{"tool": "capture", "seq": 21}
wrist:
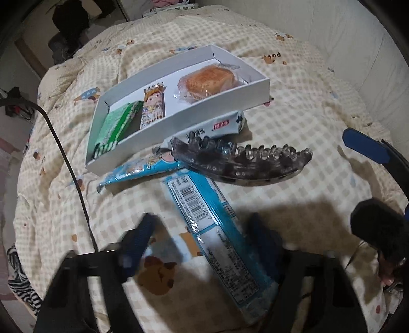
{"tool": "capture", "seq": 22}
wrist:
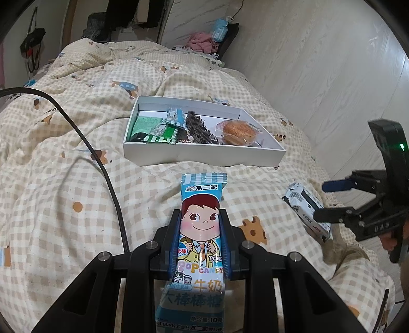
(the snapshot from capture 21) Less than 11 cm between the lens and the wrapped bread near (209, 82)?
No
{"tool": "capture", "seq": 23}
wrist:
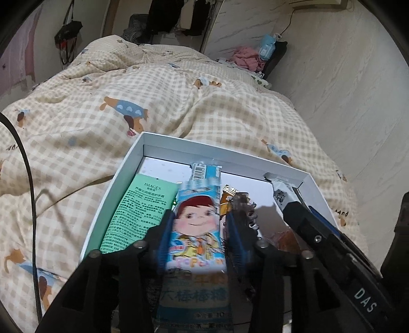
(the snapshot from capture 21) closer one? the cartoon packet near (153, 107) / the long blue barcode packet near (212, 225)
The long blue barcode packet, by the look of it.
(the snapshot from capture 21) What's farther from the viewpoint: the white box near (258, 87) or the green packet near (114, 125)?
The green packet is more distant.
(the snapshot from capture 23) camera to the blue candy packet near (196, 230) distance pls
Looks like 10.7 cm.
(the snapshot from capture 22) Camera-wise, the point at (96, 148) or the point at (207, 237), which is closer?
The point at (207, 237) is closer to the camera.
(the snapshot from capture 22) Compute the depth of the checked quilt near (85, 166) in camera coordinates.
About 15.0 cm from the camera.
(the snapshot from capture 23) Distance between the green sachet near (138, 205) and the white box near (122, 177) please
approx 3.1 cm
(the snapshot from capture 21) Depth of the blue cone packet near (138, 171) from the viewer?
Maybe 13.3 cm.
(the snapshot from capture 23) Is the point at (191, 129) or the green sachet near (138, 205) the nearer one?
The closer one is the green sachet near (138, 205).
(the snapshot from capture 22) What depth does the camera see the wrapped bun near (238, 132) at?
About 27.2 cm.
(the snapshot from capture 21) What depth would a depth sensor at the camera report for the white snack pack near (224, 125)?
About 13.1 cm.
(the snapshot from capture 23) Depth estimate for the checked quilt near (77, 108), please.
14.5 cm, roughly.
